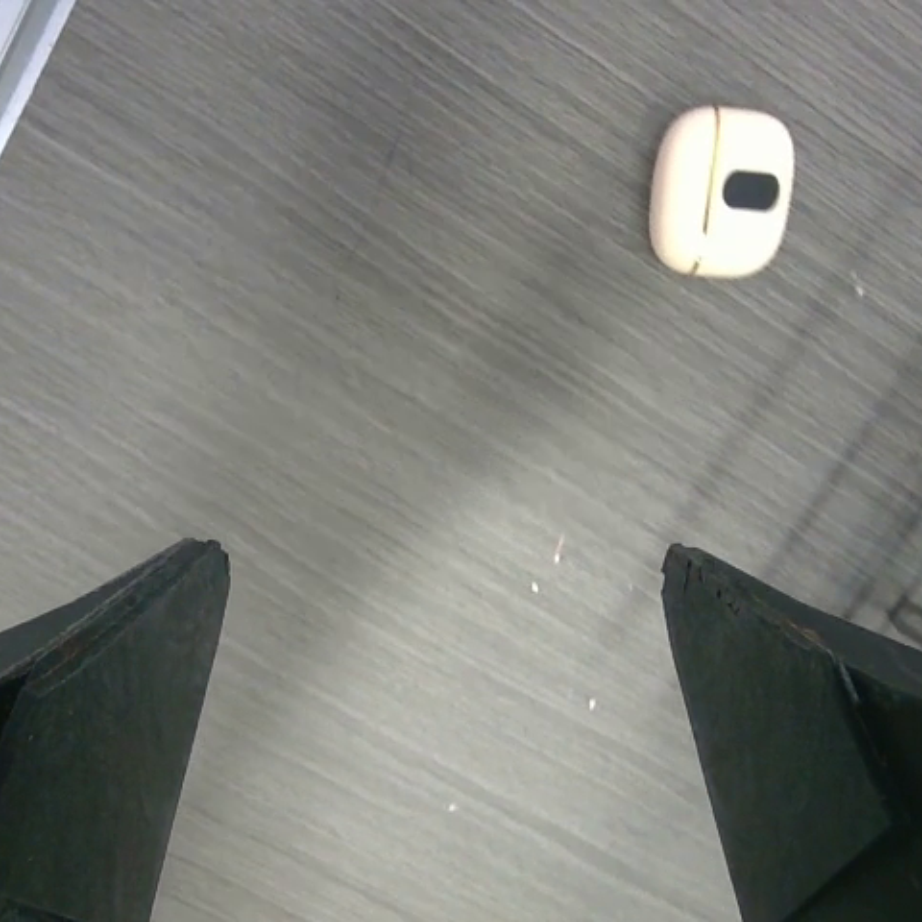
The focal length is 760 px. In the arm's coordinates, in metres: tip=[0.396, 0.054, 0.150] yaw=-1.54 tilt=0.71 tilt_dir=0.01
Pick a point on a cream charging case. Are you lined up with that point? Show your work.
Cream charging case: pixel (725, 164)
Going straight down, the gripper lands at: (442, 455)
Error right in the image ≈ 0.090 m
Error up in the image ≈ 0.097 m
Image right, in the arm's axes = (cos(yaw), sin(yaw)) = (cos(-1.54), sin(-1.54)) = (0.031, -1.000)
Image up, in the arm's axes = (-sin(yaw), cos(yaw)) = (1.000, 0.031)
Move = error right · image right + error up · image up = 0.090 · (0.031, -1.000) + 0.097 · (1.000, 0.031) = (0.100, -0.087) m
New position = tip + move = (0.396, 0.054) + (0.100, -0.087) = (0.496, -0.033) m
Length of the move = √(0.100² + (-0.087)²) = 0.133 m
Lined up (within 0.02 m)? 0.133 ≥ 0.02, so no
